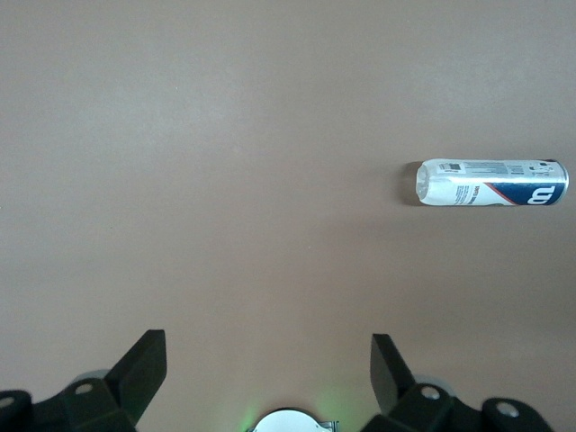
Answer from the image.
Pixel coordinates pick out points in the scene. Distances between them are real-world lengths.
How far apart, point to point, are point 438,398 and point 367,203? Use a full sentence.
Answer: The estimated distance from point 367,203 to point 438,398 is 0.527 m.
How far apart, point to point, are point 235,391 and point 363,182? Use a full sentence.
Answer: The estimated distance from point 363,182 to point 235,391 is 0.486 m.
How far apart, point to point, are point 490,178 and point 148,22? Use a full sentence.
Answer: The estimated distance from point 148,22 to point 490,178 is 0.586 m.
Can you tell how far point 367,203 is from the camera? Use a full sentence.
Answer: The depth of point 367,203 is 0.615 m.
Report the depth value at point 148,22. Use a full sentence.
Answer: Relative to the camera, point 148,22 sits at a depth of 0.543 m.
